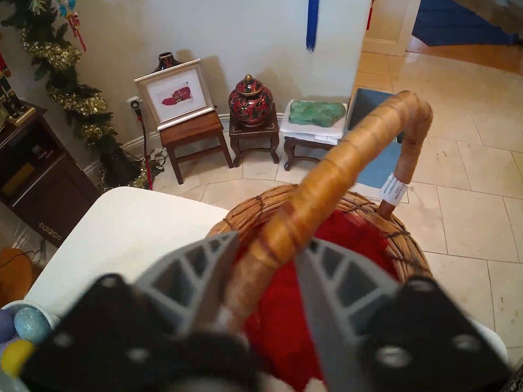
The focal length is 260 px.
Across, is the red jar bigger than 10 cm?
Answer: Yep.
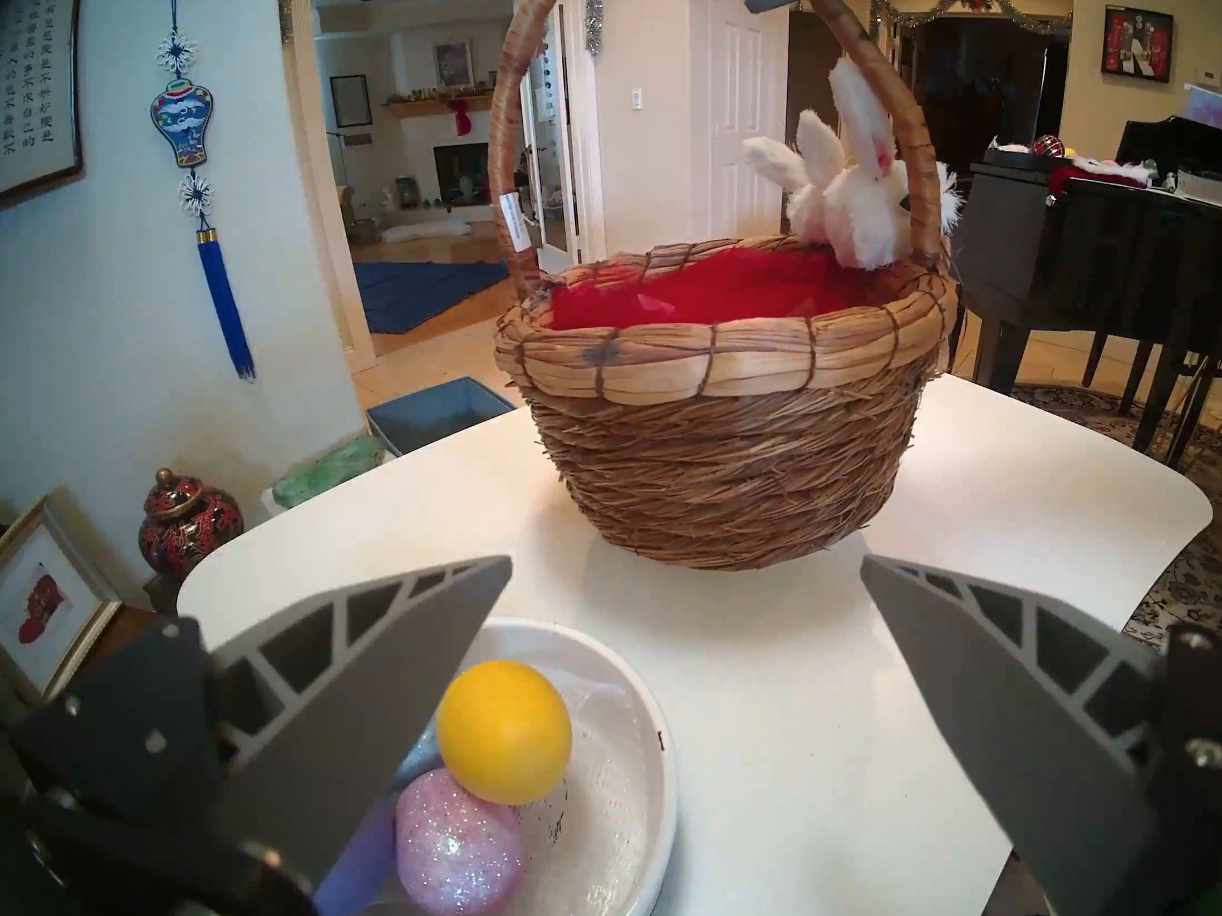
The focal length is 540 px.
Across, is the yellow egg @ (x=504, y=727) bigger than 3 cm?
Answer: Yep.
